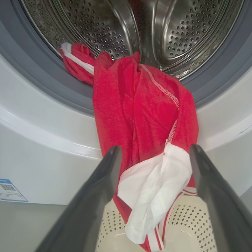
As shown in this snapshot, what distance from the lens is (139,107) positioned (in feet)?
0.79

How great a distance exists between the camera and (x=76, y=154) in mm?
305

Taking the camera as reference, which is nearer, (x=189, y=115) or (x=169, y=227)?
(x=189, y=115)

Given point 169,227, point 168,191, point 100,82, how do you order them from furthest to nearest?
point 169,227, point 100,82, point 168,191

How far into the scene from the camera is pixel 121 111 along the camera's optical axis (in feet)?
0.80

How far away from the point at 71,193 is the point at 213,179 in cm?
39.2

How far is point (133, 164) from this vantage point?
24.6 cm

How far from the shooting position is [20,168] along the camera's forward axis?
0.35 metres

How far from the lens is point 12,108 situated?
0.894 ft

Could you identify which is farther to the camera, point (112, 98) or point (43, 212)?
point (43, 212)

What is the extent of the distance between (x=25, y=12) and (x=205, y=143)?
1.070 feet

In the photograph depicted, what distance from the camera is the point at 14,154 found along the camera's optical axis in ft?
1.04

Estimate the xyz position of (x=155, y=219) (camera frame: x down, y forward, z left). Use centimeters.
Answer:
(10.2, 17.7, -3.1)

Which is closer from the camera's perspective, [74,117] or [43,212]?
[74,117]

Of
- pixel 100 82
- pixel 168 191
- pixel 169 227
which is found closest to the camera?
pixel 168 191

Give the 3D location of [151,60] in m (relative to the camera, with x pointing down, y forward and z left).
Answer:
(-0.199, 0.531, -0.078)

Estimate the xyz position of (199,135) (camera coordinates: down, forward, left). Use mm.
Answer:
(17, 269, -123)

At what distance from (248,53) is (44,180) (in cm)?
41.0

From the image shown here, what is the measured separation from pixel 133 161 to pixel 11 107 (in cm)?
19.2

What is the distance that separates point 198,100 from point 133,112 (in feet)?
0.30

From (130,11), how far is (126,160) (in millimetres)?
410

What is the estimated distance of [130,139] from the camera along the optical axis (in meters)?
0.25

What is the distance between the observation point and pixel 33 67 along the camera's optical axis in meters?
0.23
